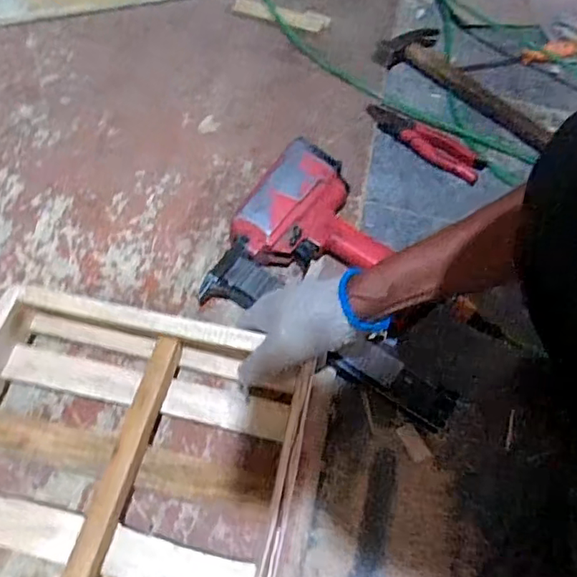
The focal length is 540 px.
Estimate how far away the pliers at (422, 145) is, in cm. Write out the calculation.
Edges: (366, 107), (485, 168)
True size parallel to the image plane ~ 19.6 cm
Size in pixels = sqrt((485 - 366)**2 + (168 - 107)**2) = 134 px
Depth = focal length * true size / size in pixels = 540 * 19.6 / 134 = 79.0 cm
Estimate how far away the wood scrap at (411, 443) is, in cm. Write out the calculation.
Edges: (403, 424), (423, 461)
True size parallel to the image plane ~ 4.4 cm
Size in pixels = sqrt((423 - 403)**2 + (461 - 424)**2) = 42 px
Depth = focal length * true size / size in pixels = 540 * 4.4 / 42 = 56.6 cm
